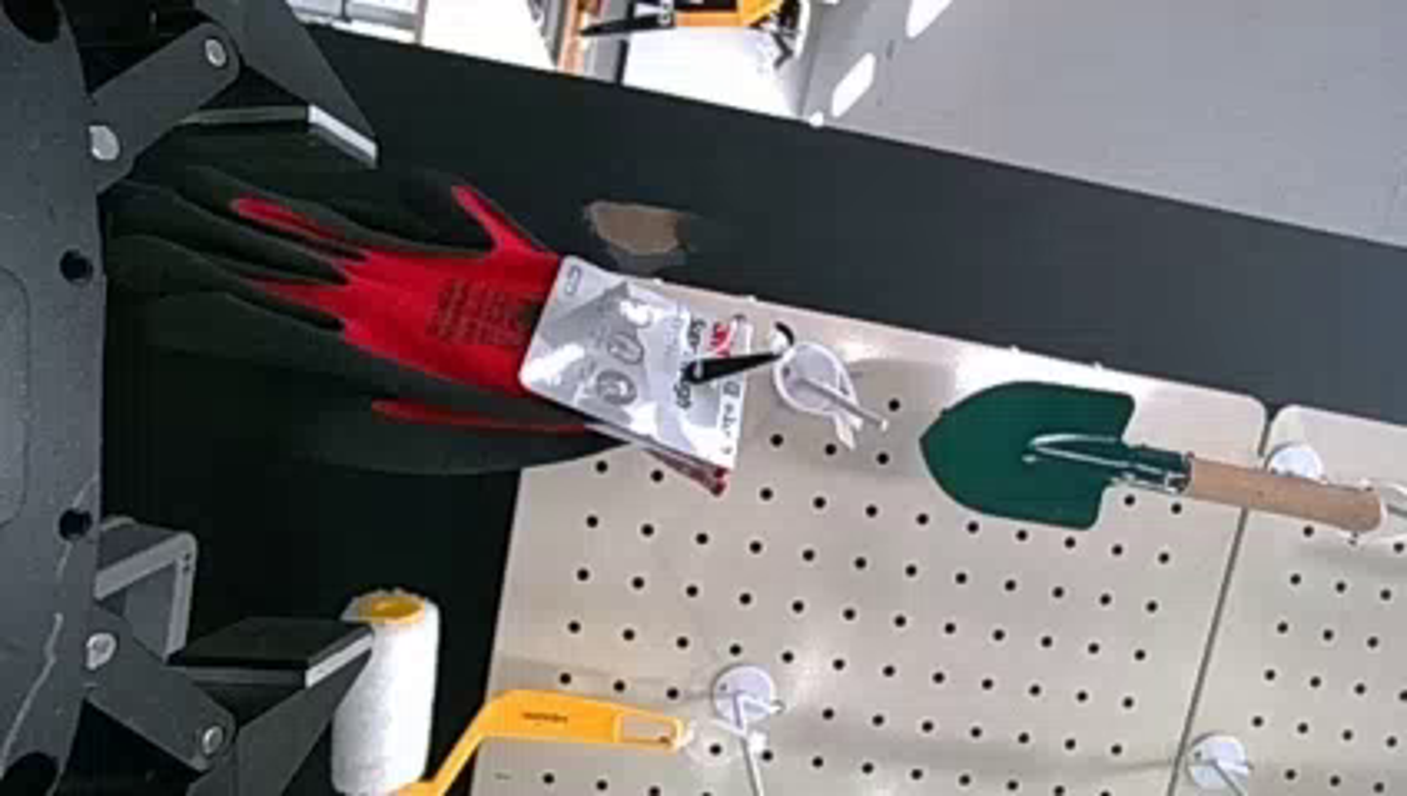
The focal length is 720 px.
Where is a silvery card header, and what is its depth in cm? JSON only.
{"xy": [638, 366], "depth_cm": 27.7}
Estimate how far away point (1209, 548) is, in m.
0.404
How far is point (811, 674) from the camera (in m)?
0.392
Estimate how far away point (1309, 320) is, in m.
0.429
